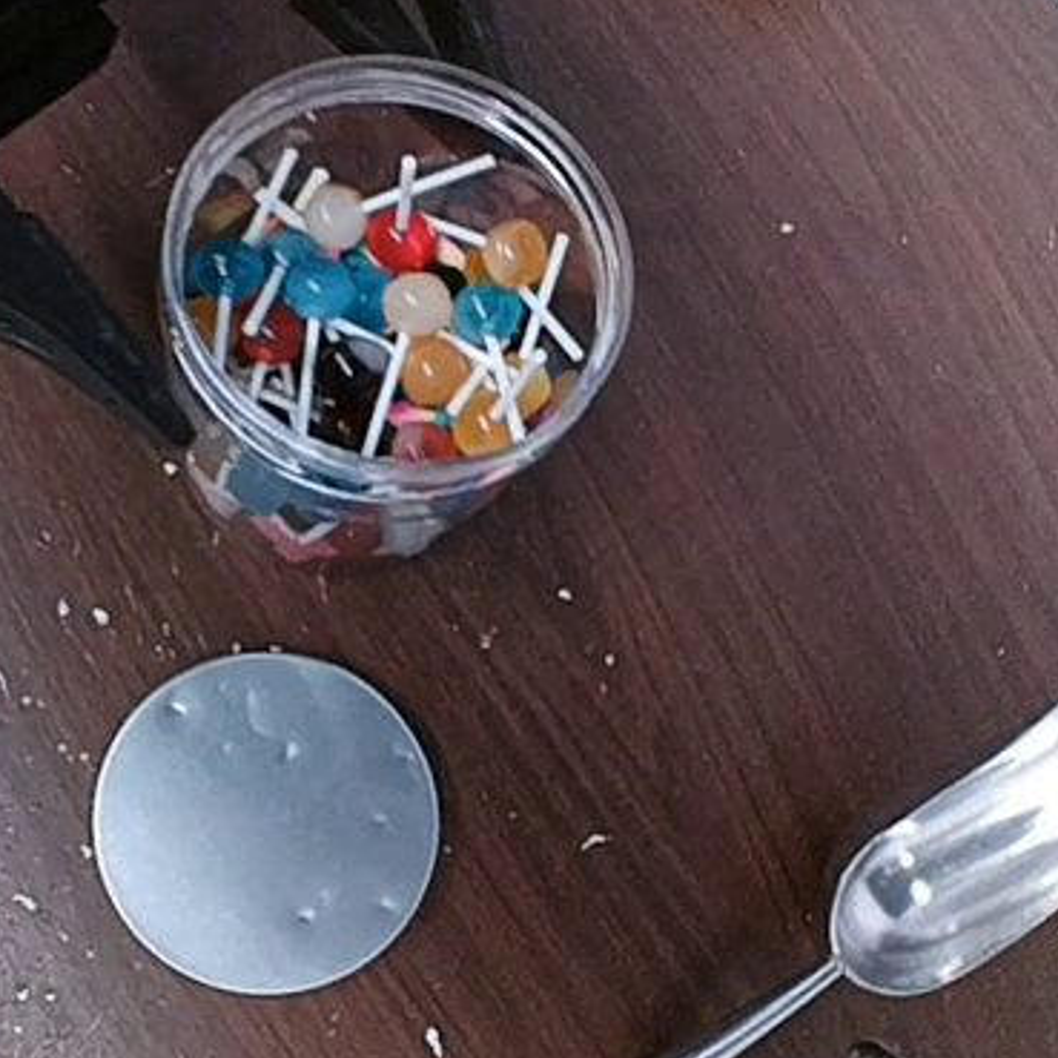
### Check whether the width of the silver metal lid is under 62 mm.
nope

### Could you estimate how far the silver metal lid is from the camera?
about 226 mm

